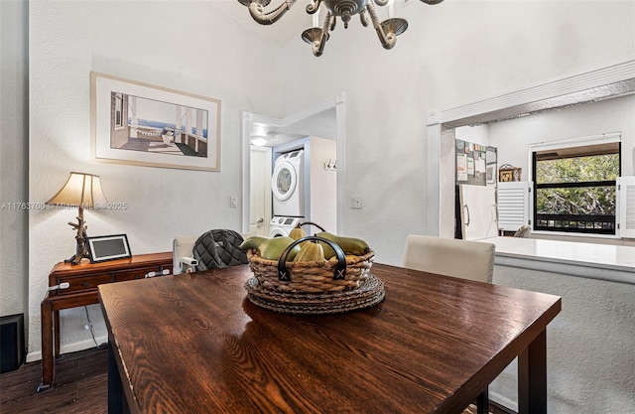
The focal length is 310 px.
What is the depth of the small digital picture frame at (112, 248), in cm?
220.9
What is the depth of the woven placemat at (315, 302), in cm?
80.6
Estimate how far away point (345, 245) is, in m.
0.943
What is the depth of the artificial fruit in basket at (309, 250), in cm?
81.1
